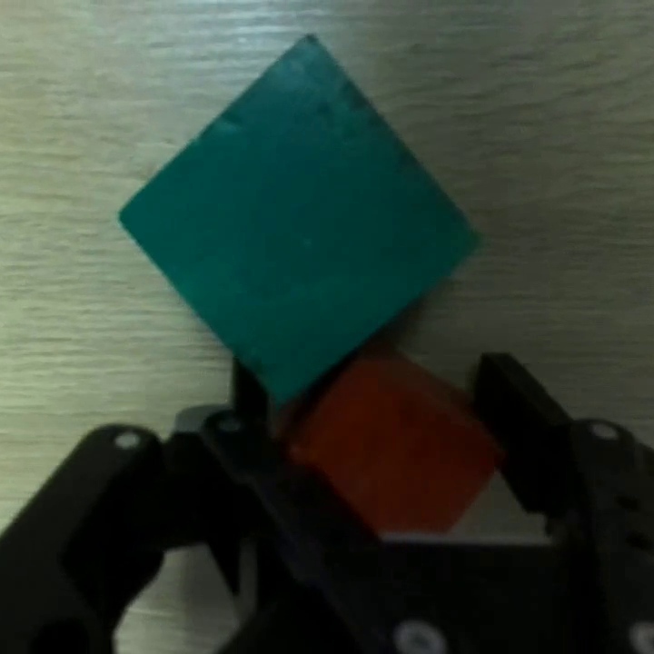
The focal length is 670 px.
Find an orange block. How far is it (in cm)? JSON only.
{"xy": [391, 437], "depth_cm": 14.2}
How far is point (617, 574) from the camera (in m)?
0.079
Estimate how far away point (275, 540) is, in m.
0.090
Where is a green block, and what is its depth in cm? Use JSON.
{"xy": [299, 228], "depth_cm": 12.0}
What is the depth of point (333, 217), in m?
0.119
